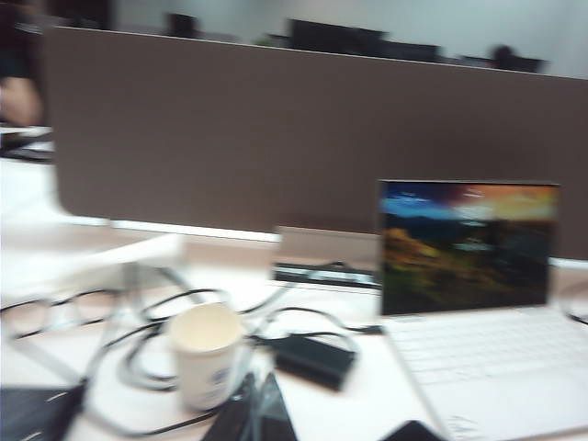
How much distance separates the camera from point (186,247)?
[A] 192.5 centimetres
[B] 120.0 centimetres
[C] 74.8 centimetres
C
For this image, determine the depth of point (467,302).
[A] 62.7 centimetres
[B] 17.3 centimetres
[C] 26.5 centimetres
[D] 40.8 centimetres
A
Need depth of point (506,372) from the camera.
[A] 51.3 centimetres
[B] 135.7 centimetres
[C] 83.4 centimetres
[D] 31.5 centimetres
A
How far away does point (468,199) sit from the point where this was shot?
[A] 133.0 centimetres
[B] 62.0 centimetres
B
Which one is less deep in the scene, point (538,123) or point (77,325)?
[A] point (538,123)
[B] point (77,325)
B
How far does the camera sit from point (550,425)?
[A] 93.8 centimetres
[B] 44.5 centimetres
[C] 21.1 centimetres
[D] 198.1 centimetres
B
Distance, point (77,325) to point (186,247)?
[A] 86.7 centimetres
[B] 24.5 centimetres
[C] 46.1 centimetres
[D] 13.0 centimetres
B
